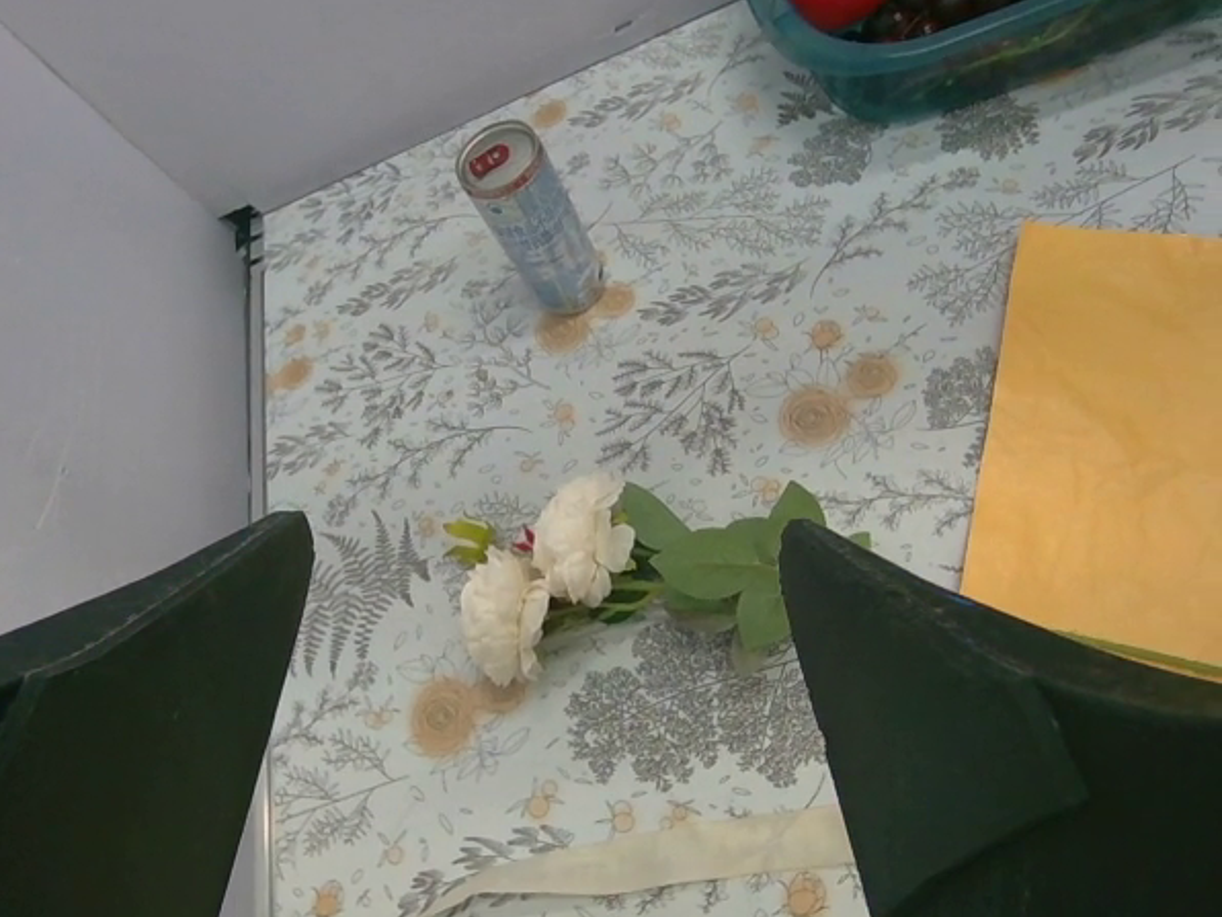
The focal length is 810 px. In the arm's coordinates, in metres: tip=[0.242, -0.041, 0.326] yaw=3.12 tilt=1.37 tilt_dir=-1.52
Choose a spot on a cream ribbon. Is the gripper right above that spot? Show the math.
Cream ribbon: pixel (804, 840)
Spot straight below the gripper: (740, 739)
Gap right in the picture ≈ 0.026 m
Gap up in the picture ≈ -0.046 m
Picture right, in the arm's axes = (cos(yaw), sin(yaw)) = (cos(3.12), sin(3.12)) = (-1.000, 0.022)
Picture up, in the arm's axes = (-sin(yaw), cos(yaw)) = (-0.022, -1.000)
Move = gap right × picture right + gap up × picture up = 0.026 × (-1.000, 0.022) + (-0.046) × (-0.022, -1.000) = (-0.025, 0.047) m
New position = tip + move = (0.242, -0.041) + (-0.025, 0.047) = (0.217, 0.006) m
Length of the move = √((-0.025)² + 0.047²) = 0.053 m
Lined up (within 0.02 m)? 0.053 ≥ 0.02, so no
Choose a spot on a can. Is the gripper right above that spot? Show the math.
Can: pixel (509, 179)
Spot straight below the gripper: (740, 739)
Gap right in the picture ≈ -0.082 m
Gap up in the picture ≈ 0.283 m
Picture right, in the arm's axes = (cos(yaw), sin(yaw)) = (cos(3.12), sin(3.12)) = (-1.000, 0.022)
Picture up, in the arm's axes = (-sin(yaw), cos(yaw)) = (-0.022, -1.000)
Move = gap right × picture right + gap up × picture up = -0.082 × (-1.000, 0.022) + 0.283 × (-0.022, -1.000) = (0.076, -0.285) m
New position = tip + move = (0.242, -0.041) + (0.076, -0.285) = (0.318, -0.326) m
Length of the move = √(0.076² + (-0.285)²) = 0.295 m
Lined up (within 0.02 m)? 0.295 ≥ 0.02, so no
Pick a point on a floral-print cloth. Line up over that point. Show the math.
Floral-print cloth: pixel (796, 319)
Spot straight below the gripper: (740, 739)
Gap right in the picture ≈ 0.061 m
Gap up in the picture ≈ 0.245 m
Picture right, in the arm's axes = (cos(yaw), sin(yaw)) = (cos(3.12), sin(3.12)) = (-1.000, 0.022)
Picture up, in the arm's axes = (-sin(yaw), cos(yaw)) = (-0.022, -1.000)
Move = gap right × picture right + gap up × picture up = 0.061 × (-1.000, 0.022) + 0.245 × (-0.022, -1.000) = (-0.066, -0.244) m
New position = tip + move = (0.242, -0.041) + (-0.066, -0.244) = (0.176, -0.285) m
Length of the move = √((-0.066)² + (-0.244)²) = 0.253 m
Already lined up (within 0.02 m)? 0.253 ≥ 0.02, so no
